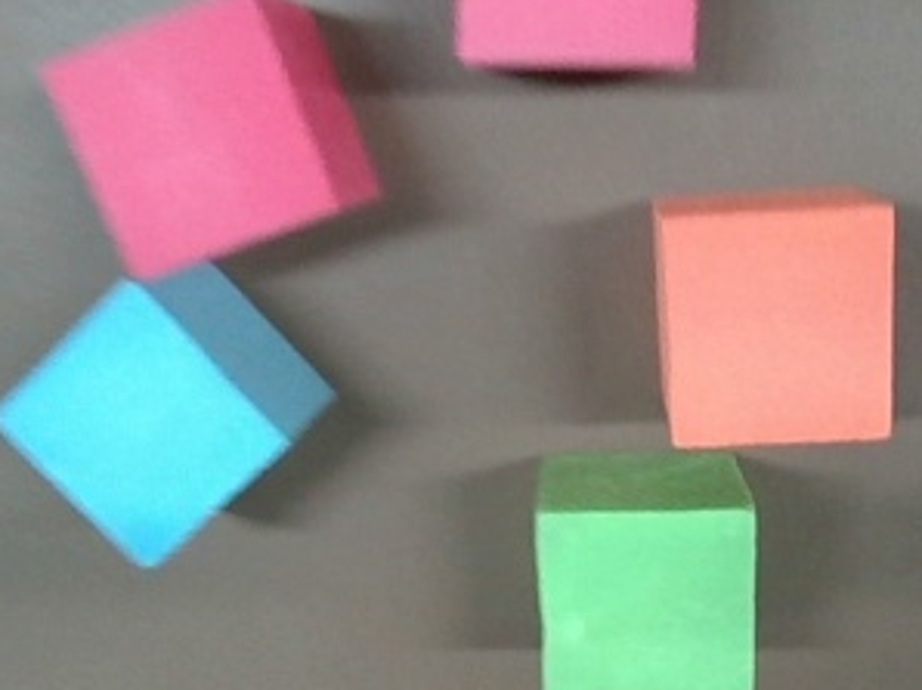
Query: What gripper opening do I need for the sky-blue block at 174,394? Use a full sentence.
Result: Measured across, the sky-blue block at 174,394 comes to 8.0 cm.
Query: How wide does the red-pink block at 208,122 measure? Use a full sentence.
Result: To fit around the red-pink block at 208,122, the fingers should spread 7.5 cm.
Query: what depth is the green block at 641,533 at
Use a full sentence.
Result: The distance from the camera to the green block at 641,533 is 33.5 cm.
